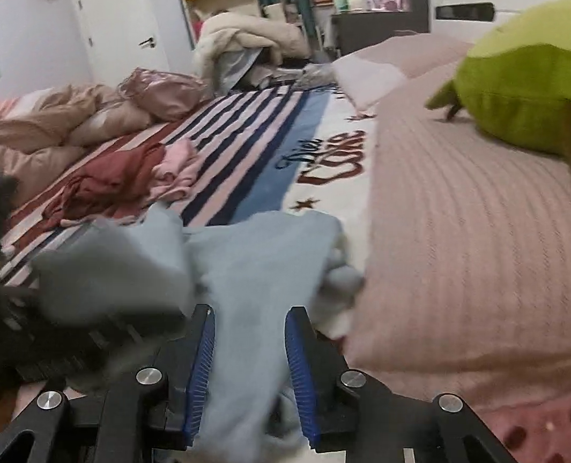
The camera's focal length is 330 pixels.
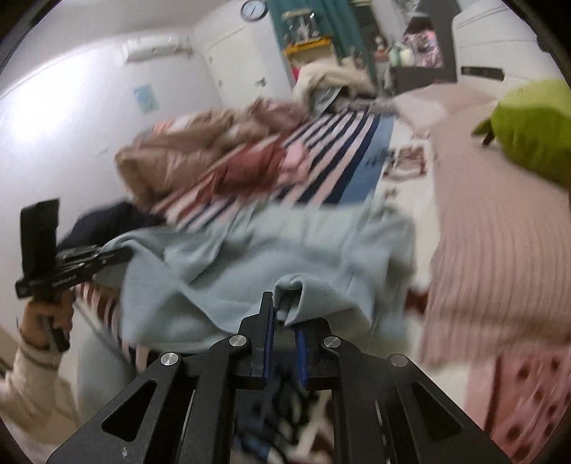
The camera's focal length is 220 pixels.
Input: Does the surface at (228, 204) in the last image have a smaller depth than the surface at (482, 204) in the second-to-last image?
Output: No
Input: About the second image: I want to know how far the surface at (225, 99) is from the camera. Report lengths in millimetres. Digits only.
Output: 3038
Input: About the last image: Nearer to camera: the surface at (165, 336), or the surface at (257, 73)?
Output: surface at (165, 336)
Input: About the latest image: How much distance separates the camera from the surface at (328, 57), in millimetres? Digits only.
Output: 1916
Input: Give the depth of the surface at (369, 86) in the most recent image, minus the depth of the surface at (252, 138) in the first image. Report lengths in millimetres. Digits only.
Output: 651
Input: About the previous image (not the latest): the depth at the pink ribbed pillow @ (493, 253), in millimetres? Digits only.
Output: 187
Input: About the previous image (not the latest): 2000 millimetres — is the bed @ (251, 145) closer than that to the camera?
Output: Yes
